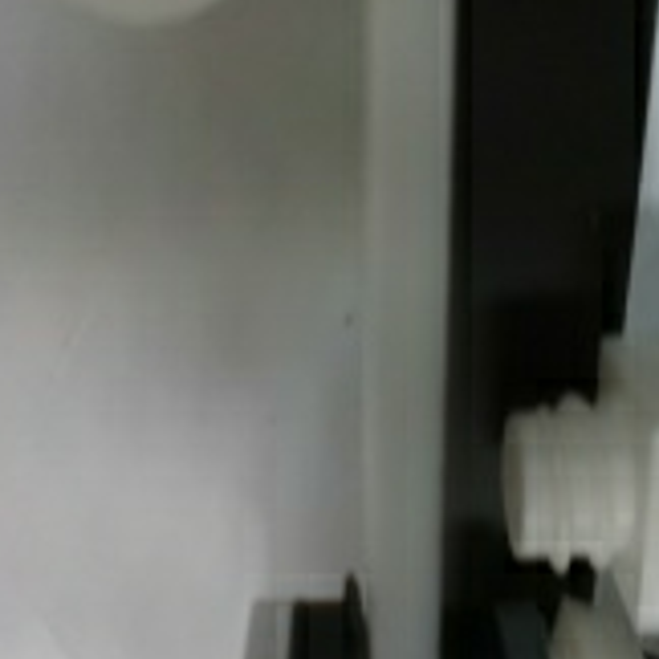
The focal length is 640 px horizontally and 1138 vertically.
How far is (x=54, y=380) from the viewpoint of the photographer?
0.459 feet

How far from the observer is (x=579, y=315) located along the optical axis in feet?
0.532

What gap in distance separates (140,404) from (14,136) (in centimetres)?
3.9

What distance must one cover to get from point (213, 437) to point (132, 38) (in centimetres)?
5.0

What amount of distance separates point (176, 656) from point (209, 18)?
8.3 centimetres

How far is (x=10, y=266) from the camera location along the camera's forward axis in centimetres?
13.5

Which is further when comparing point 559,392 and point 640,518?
point 559,392

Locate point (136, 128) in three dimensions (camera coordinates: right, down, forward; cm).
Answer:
(-3.9, -2.3, 13.0)

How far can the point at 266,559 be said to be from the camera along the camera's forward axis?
5.81 inches

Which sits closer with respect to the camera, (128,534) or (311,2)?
(311,2)

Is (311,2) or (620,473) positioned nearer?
(311,2)

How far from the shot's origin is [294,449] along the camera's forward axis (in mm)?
143

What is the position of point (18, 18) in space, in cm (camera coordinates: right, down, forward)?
(-6.0, -3.4, 12.5)

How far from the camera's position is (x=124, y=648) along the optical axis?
152mm

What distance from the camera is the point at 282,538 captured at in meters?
0.147

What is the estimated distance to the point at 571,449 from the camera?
0.497ft

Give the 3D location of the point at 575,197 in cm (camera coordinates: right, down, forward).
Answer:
(6.1, -1.8, 15.6)

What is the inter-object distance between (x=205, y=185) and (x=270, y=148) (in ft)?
0.046

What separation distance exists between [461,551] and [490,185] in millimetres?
57

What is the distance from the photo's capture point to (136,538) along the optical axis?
14.7 cm

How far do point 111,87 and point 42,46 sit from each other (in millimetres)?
13
